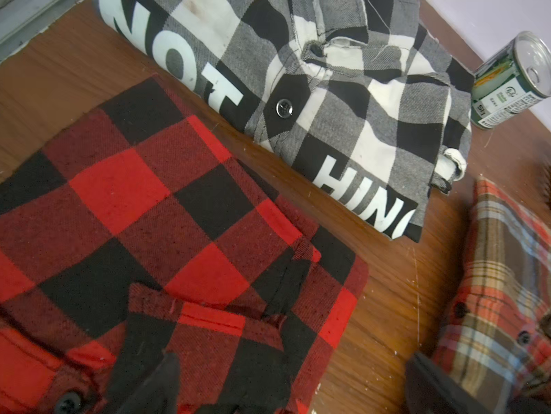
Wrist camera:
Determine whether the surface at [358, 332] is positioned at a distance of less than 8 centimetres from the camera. nope
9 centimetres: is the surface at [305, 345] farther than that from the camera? yep
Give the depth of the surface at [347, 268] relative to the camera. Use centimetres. 18
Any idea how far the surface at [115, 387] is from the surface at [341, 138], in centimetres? 19
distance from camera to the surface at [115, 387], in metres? 0.12
